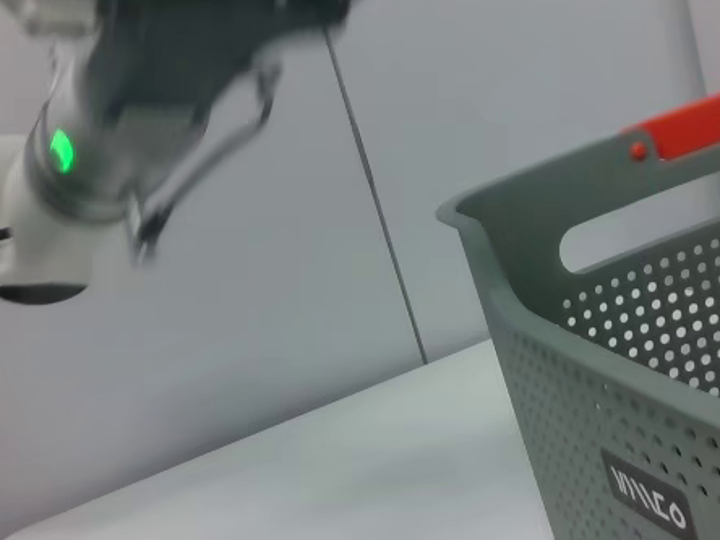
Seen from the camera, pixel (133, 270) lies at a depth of 78.9 centimeters.
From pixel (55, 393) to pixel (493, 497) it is 38.0 centimeters.
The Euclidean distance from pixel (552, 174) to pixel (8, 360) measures 47.7 centimeters.
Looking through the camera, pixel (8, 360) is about 77.7 centimeters away.
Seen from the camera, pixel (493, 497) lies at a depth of 59.9 centimeters.
